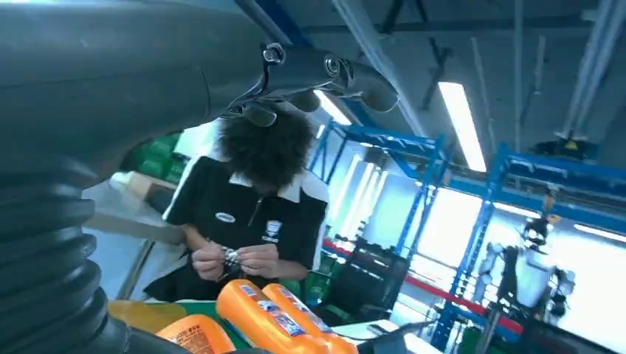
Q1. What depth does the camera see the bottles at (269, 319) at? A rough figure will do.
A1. 0.53 m.

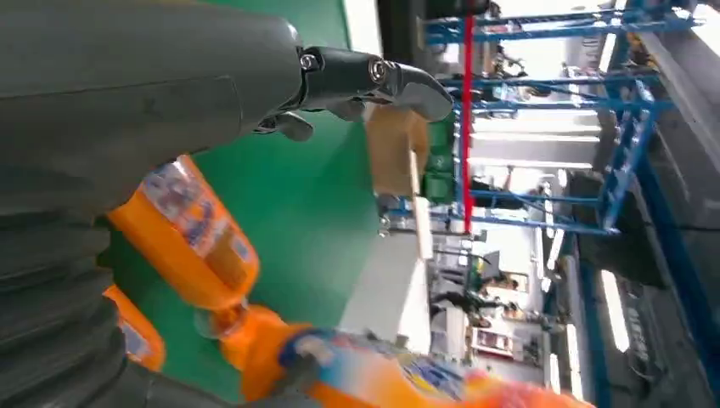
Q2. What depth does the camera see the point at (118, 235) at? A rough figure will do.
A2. 0.31 m.

